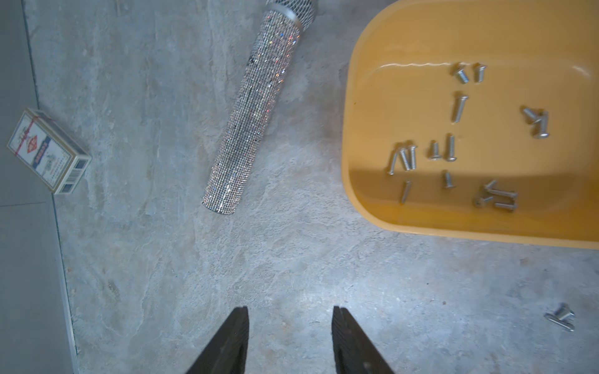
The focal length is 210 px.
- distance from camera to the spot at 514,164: 205 mm.
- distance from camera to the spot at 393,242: 230 mm.
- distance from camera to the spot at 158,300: 274 mm.
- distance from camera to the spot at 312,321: 250 mm.
